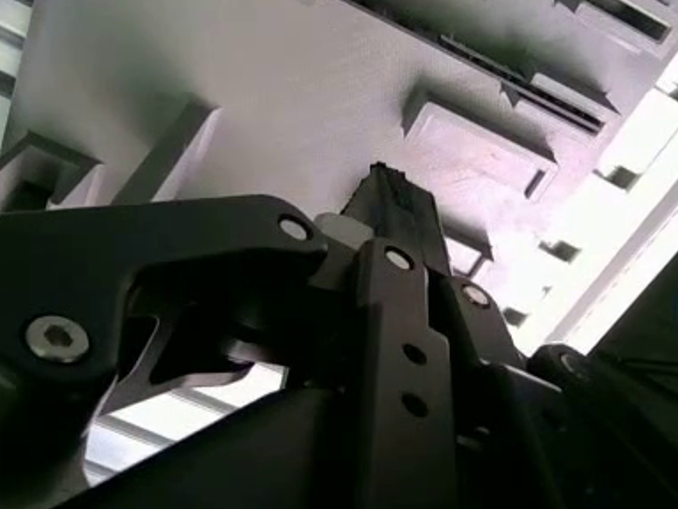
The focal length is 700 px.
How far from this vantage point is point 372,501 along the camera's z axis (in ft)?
0.229

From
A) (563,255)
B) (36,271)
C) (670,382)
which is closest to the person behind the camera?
(36,271)

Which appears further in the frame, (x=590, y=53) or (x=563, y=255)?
(x=563, y=255)

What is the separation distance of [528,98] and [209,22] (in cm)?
11.6

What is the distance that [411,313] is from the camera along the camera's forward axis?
11.0 cm

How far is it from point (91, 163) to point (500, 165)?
0.529 feet

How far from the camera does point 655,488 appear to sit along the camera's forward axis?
0.320 feet

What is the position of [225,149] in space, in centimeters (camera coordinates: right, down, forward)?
(-4.5, -4.2, 27.8)

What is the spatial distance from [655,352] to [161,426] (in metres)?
1.112

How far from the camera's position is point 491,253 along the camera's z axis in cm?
28.8

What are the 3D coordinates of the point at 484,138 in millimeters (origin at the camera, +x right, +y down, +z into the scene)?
(53, -43, 259)

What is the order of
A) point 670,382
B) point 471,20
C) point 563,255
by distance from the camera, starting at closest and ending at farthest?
point 471,20
point 563,255
point 670,382

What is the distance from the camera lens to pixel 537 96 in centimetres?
23.7

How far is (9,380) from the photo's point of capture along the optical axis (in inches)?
2.75

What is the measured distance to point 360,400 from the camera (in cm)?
8.4

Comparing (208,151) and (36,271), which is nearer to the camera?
(36,271)

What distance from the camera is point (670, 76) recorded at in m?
0.260

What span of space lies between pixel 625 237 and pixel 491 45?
10.5 centimetres

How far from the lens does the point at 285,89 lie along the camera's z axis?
26.3 centimetres

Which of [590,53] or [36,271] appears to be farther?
[590,53]

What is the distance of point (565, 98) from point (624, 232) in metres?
0.084

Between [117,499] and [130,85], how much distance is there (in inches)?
8.97

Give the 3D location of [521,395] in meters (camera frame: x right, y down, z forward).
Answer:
(0.026, 0.020, 0.100)
